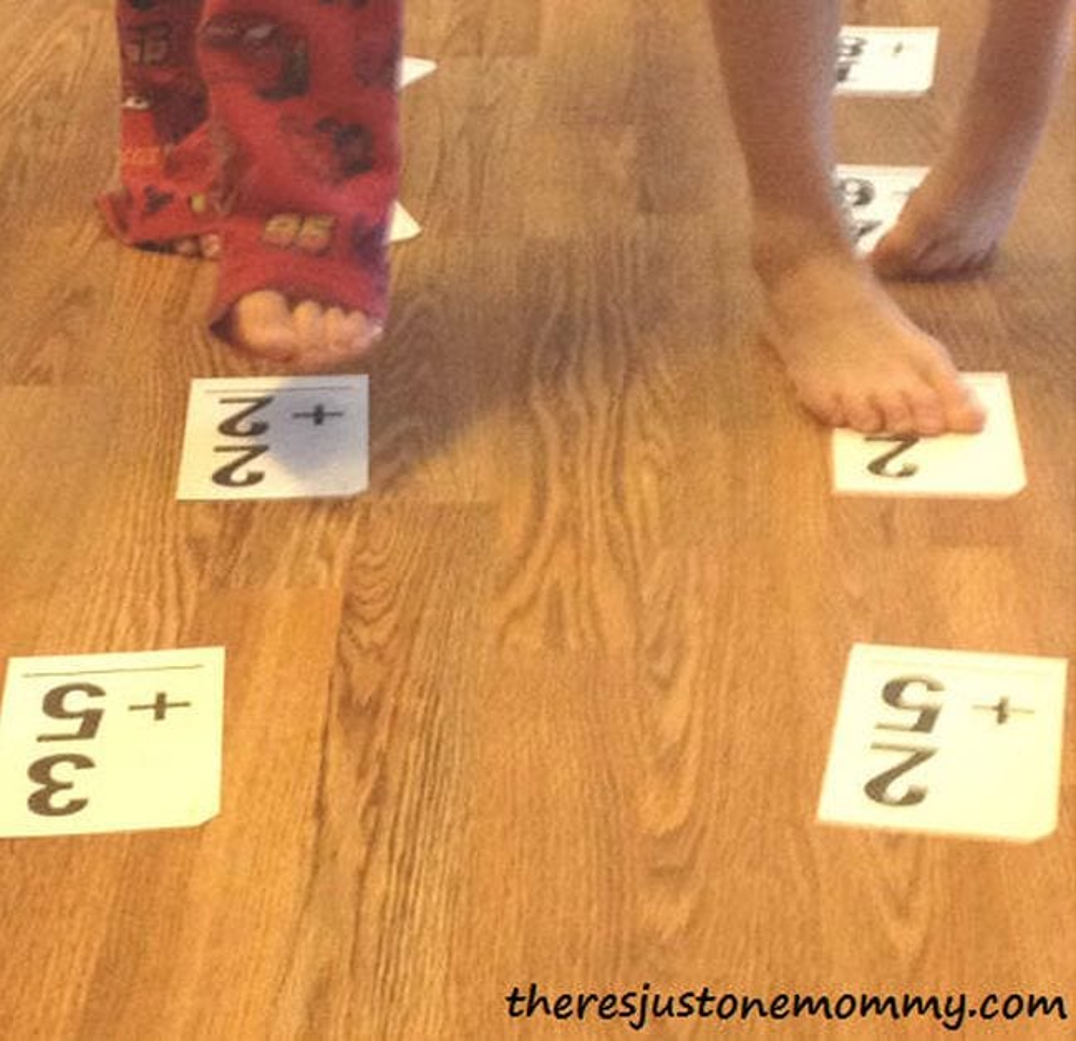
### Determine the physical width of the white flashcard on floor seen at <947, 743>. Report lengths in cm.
7.8cm

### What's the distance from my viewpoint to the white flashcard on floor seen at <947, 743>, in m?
0.975m

